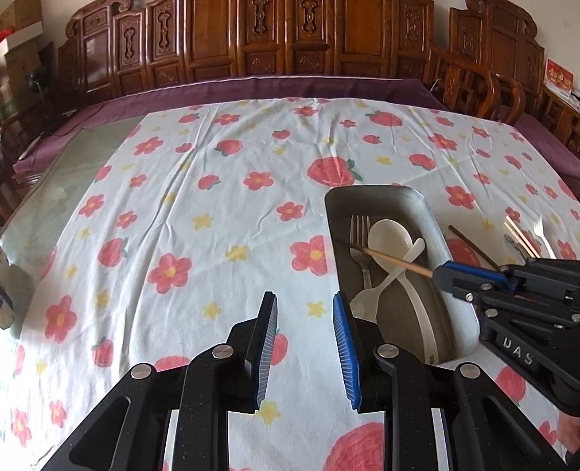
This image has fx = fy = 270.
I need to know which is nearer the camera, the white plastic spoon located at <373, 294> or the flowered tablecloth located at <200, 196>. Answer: The white plastic spoon.
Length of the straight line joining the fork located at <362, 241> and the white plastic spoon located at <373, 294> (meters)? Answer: 0.064 metres.
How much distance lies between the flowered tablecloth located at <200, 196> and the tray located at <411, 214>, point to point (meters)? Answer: 0.290 metres.
